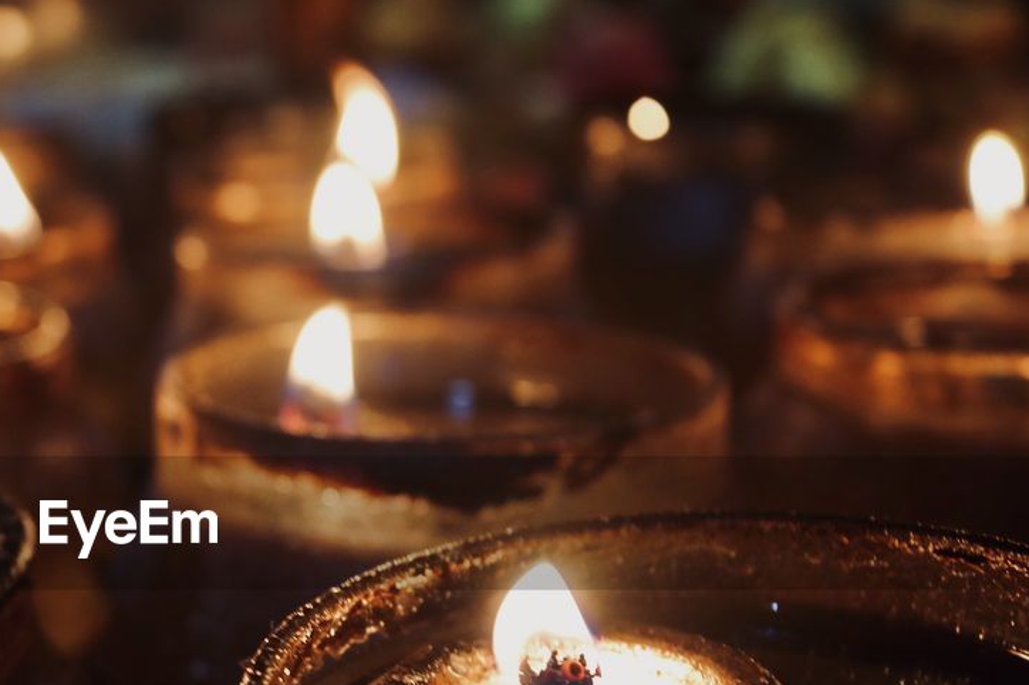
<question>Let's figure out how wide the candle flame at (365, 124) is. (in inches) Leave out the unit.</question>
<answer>0.5</answer>
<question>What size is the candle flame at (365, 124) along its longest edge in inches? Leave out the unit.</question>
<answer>1.0</answer>
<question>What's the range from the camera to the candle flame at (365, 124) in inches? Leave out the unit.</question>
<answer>20.2</answer>
